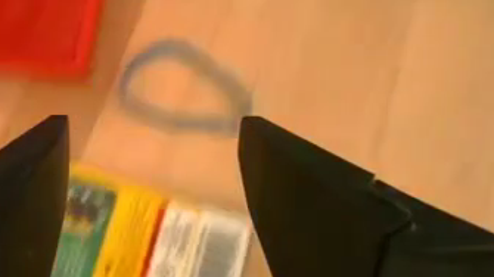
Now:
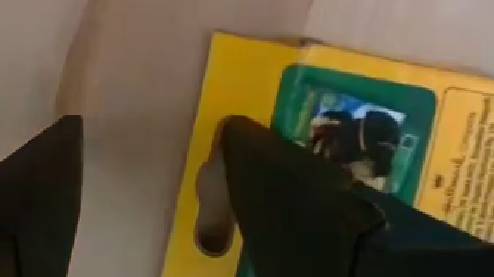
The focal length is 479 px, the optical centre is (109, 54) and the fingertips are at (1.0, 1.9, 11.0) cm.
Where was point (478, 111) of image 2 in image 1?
[136, 198]
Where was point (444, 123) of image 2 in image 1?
[121, 202]
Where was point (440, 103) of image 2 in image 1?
[119, 192]
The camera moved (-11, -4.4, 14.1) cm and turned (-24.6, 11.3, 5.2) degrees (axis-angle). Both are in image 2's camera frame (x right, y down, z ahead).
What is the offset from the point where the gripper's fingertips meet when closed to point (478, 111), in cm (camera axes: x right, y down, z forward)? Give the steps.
In image 1: (136, 198)
Lens distortion: small
Without the rotation = (136, 198) rotated by (24.6, -11.3, -5.2) degrees = (44, -11)
Disparity in x = 44 - 478 = -434 px
Pixels from centre = 44 - 109 = -65 px
Depth = (focal length · move right - pixels from centre · move ahead) / disparity = (479 · (-11) - (-65) · 14.1) / (-434) = (-5269 - (-916.5)) / (-434) = -4352.5 / (-434) = 10.0 cm
Right of the camera = (x - centre x) · depth / focal length = (478 - 109) · 10.0 / 479 = 7.7 cm
Down from the camera = (y - centre y) · depth / focal length = (111 - 54) · 10.0 / 479 = 1.2 cm
Offset = (right, down, depth) - fingertips = (7.7, 1.2, 10.0) - (1.0, 1.9, 11.0) = (6.7, -0.7, -1.0) cm
Between the fingers? no
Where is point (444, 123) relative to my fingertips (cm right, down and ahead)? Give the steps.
In image 1: (121, 202)
Lens distortion: small
Without the rotation = (121, 202) rotated by (24.6, -11.3, -5.2) degrees = (29, -6)
Disparity in x = 29 - 444 = -415 px
Pixels from centre = 29 - 109 = -80 px
Depth = (focal length · move right - pixels from centre · move ahead) / disparity = (479 · (-11) - (-80) · 14.1) / (-415) = (-5269 - (-1128)) / (-415) = -4141 / (-415) = 10.0 cm
Right of the camera = (x - centre x) · depth / focal length = (444 - 109) · 10.0 / 479 = 7.0 cm
Down from the camera = (y - centre y) · depth / focal length = (123 - 54) · 10.0 / 479 = 1.4 cm
Offset = (right, down, depth) - fingertips = (7.0, 1.4, 10.0) - (1.0, 1.9, 11.0) = (6.0, -0.5, -1.0) cm
Between the fingers? no
